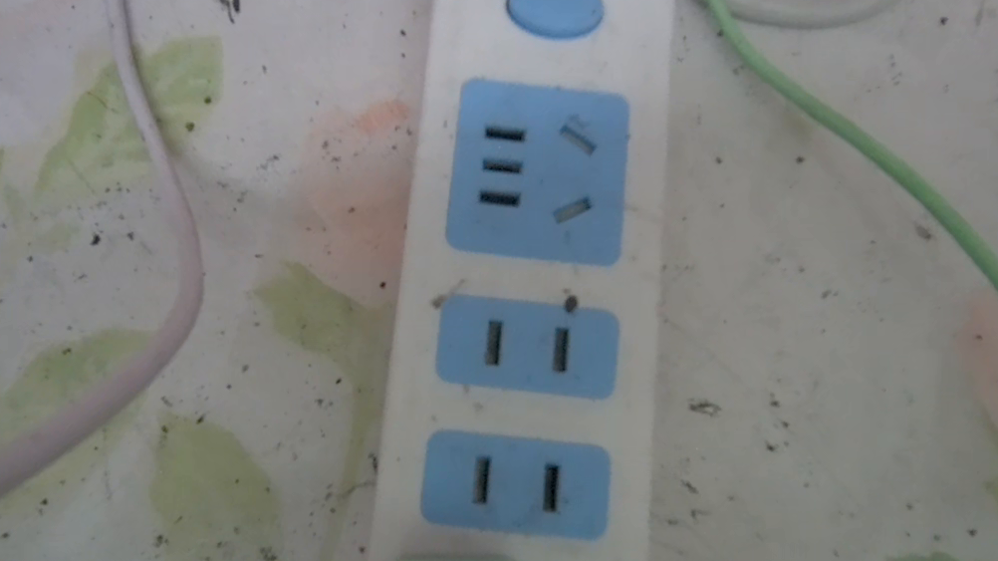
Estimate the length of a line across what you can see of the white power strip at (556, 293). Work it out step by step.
Physical size: about 5.0 cm
Opposite edges: (400, 286), (658, 299)
Size in pixels = sqrt((658 - 400)^2 + (299 - 286)^2) = 258 px
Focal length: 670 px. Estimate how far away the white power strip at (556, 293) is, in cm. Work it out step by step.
Depth = focal length * physical size / size in pixels = 670 * 5.0 / 258 = 13.0 cm
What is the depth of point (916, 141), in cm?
16.7
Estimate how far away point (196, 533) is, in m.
0.15
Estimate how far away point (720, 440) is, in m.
0.15
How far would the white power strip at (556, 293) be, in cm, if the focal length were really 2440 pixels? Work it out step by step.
Depth = focal length * physical size / size in pixels = 2440 * 5.0 / 258 = 47.3 cm
